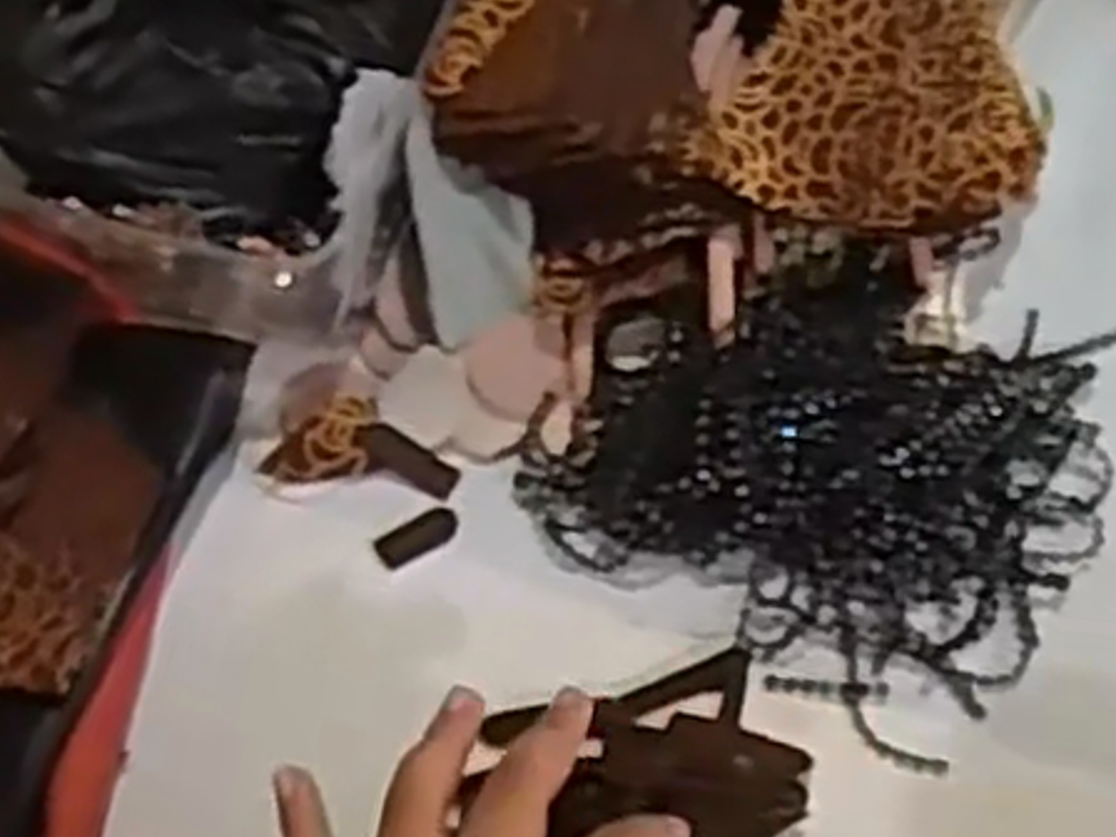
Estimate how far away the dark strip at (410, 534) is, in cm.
54.9
